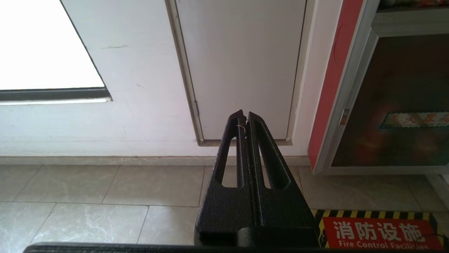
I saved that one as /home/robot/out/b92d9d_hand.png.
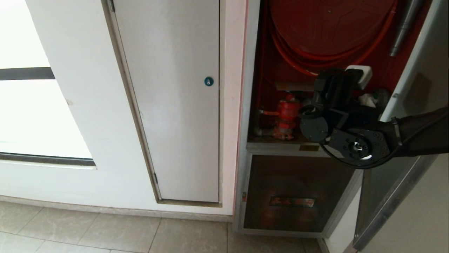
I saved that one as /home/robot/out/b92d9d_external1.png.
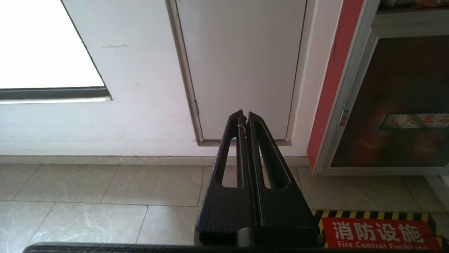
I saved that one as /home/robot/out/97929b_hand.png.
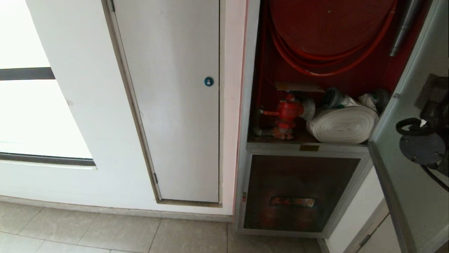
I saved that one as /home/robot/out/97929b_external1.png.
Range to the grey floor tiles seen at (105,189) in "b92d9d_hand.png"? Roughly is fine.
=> Estimated at 1.4 m.
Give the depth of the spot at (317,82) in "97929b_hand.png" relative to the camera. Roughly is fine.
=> 1.1 m, roughly.
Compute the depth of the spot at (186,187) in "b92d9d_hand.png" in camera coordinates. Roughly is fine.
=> Around 1.4 m.
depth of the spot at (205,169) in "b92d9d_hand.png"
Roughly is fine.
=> 1.5 m.
